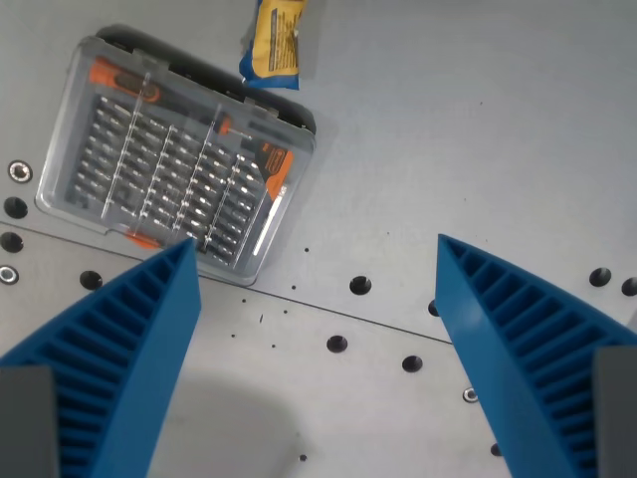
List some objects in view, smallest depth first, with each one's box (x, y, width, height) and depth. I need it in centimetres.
1. yellow blue snack wrapper: [240, 0, 67, 90]; 39.4 cm
2. clear screwdriver bit case: [37, 37, 278, 248]; 43.0 cm

